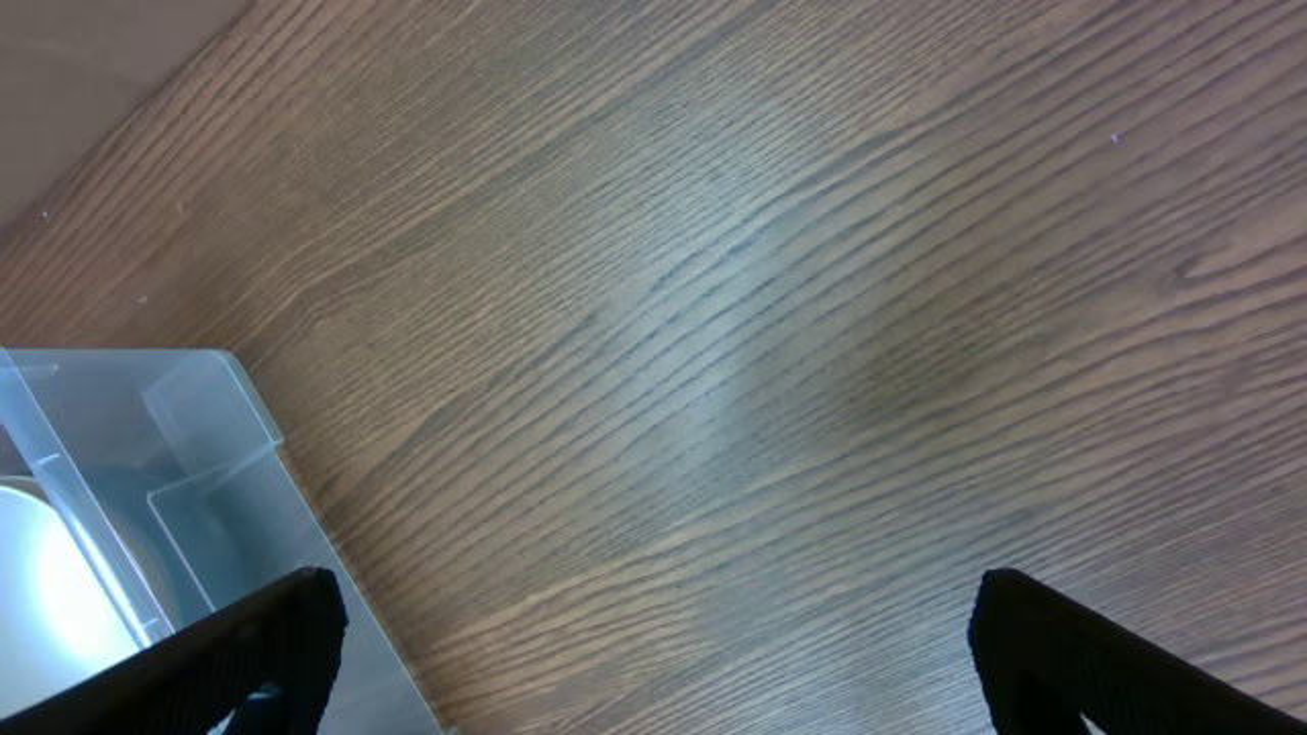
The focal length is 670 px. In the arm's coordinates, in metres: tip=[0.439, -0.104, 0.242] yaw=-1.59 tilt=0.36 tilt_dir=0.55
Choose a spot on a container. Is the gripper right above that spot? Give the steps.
Container: pixel (143, 437)
Spot straight below the gripper: (748, 376)
Offset right in the image: about -0.323 m
Offset up in the image: about -0.039 m
Image right, in the arm's axes = (cos(yaw), sin(yaw)) = (cos(-1.59), sin(-1.59)) = (-0.019, -1.000)
Image up, in the arm's axes = (-sin(yaw), cos(yaw)) = (1.000, -0.019)
Move = offset right * image right + offset up * image up = -0.323 * (-0.019, -1.000) + (-0.039) * (1.000, -0.019) = (-0.033, 0.324) m
Goal = tip + move = (0.439, -0.104) + (-0.033, 0.324) = (0.406, 0.220) m
Distance to move = sqrt((-0.033)^2 + 0.324^2) = 0.326 m
Lined up (within 0.02 m)? 0.326 >= 0.02, so no
